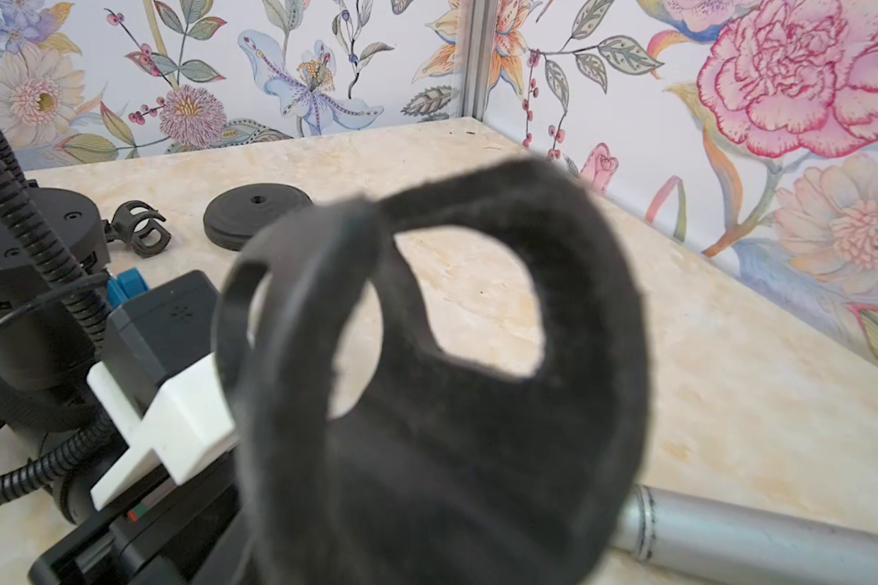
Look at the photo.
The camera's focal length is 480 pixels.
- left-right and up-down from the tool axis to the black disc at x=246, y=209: Left 5.1 in, down 3.3 in.
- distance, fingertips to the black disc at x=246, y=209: 16.4 in.
